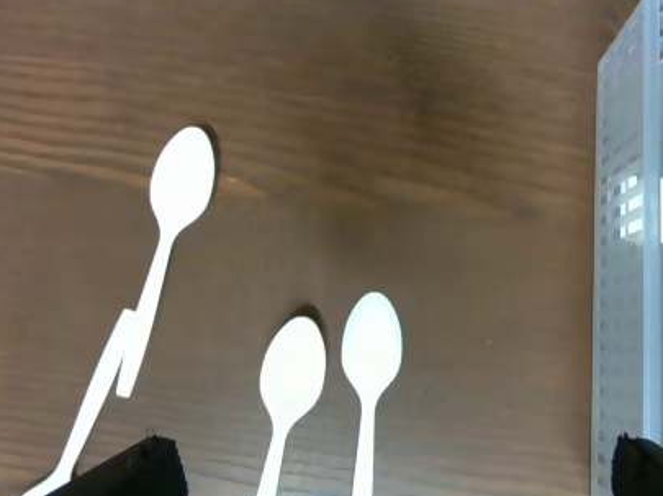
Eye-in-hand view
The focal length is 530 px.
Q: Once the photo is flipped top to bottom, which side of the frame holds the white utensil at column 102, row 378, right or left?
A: Left
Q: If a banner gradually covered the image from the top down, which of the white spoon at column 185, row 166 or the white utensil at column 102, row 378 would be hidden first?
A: The white spoon
